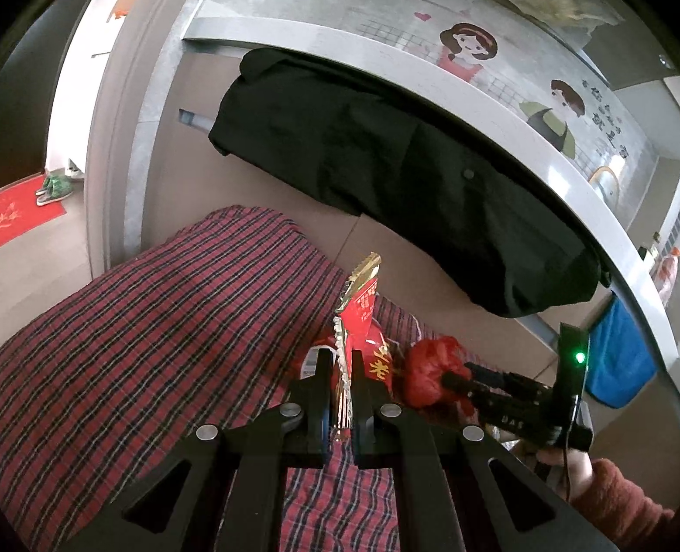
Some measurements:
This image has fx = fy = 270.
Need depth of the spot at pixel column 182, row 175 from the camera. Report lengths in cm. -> 45.4 cm
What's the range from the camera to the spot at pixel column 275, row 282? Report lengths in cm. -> 32.3 cm
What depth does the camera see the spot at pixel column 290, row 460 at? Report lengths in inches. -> 2.3 in
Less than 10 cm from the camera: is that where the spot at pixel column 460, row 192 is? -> no
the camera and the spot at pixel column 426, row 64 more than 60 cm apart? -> no
